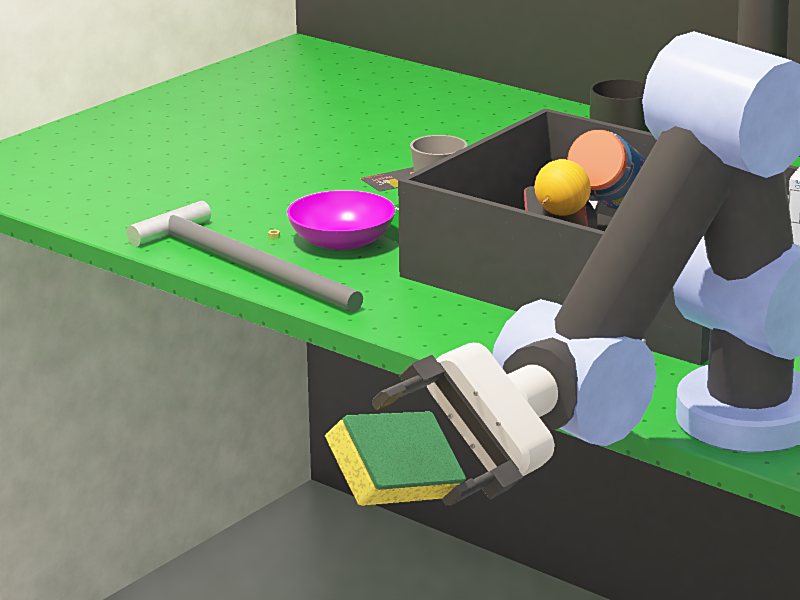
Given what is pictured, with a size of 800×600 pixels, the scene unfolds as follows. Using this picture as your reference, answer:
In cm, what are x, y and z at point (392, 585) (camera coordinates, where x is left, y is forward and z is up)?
(1.2, 341.7, -44.4)

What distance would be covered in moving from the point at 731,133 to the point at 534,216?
45.5cm

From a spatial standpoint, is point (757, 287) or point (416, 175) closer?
point (757, 287)

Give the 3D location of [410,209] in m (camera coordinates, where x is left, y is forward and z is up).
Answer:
(-0.012, 2.501, 0.103)

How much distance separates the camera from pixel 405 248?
2527 millimetres

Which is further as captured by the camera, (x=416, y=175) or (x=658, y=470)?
(x=658, y=470)

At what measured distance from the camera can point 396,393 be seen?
1.908 metres

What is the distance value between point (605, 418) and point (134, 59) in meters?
1.287

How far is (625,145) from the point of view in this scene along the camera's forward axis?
2542mm

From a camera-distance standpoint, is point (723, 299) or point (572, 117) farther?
point (572, 117)

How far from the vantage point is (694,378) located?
222.1 centimetres

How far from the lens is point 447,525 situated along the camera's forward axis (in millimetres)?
3550

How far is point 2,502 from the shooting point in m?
3.163

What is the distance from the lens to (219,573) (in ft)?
11.336

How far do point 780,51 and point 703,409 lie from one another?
23.36 inches

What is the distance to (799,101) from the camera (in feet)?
6.579

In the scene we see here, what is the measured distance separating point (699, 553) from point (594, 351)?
4.069 feet

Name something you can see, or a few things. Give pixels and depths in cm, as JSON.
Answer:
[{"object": "jar", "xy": [607, 165], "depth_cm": 252.7}, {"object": "sponge", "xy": [394, 457], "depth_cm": 184.3}]
